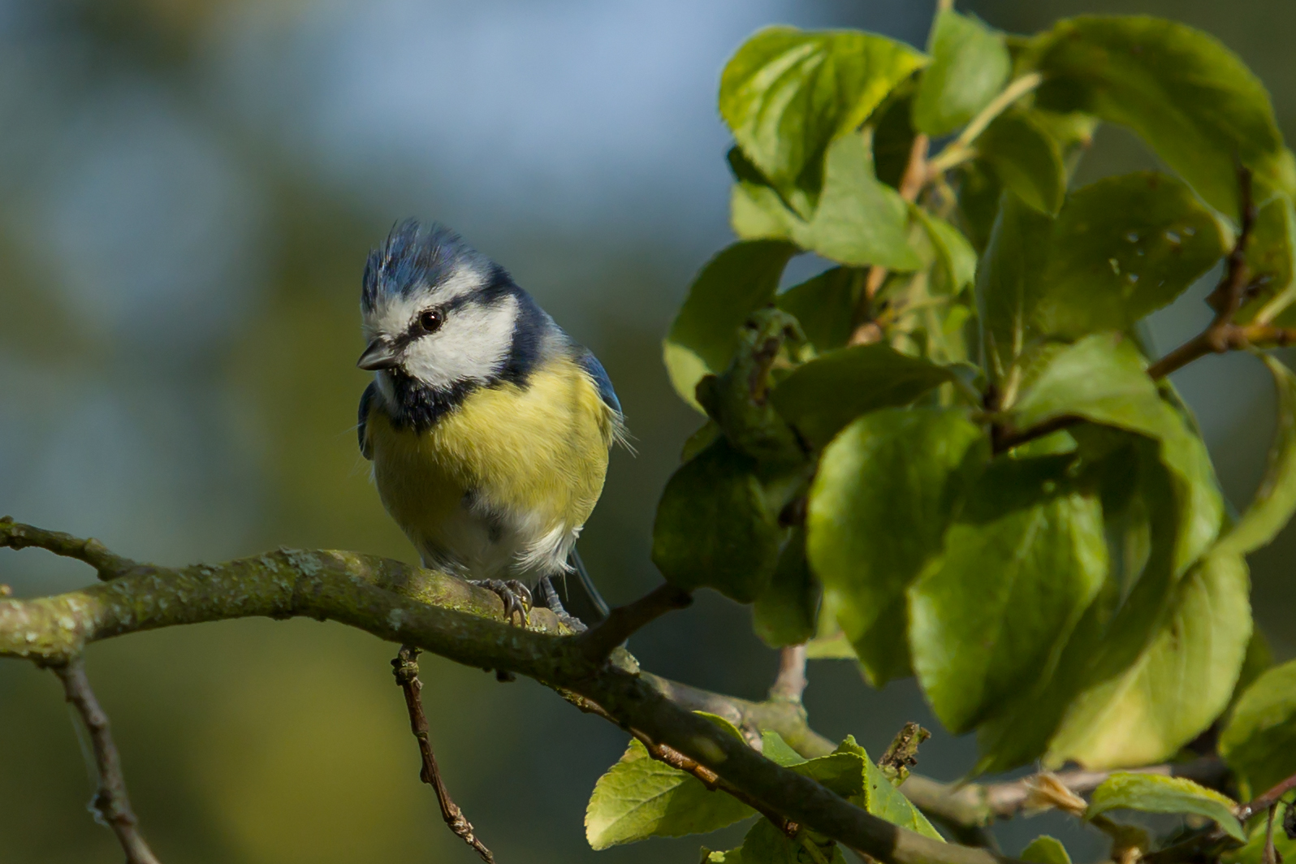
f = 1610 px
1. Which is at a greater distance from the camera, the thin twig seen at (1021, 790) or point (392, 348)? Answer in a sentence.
Point (392, 348) is further.
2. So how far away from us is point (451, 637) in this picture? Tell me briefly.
246 millimetres or so.
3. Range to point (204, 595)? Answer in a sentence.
I'd say 244 millimetres.
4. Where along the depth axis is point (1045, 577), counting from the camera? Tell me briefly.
Estimated at 225 millimetres.
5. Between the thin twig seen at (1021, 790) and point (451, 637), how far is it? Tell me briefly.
Best guess: 145 millimetres.
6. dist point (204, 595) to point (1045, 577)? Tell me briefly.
About 124 millimetres apart.
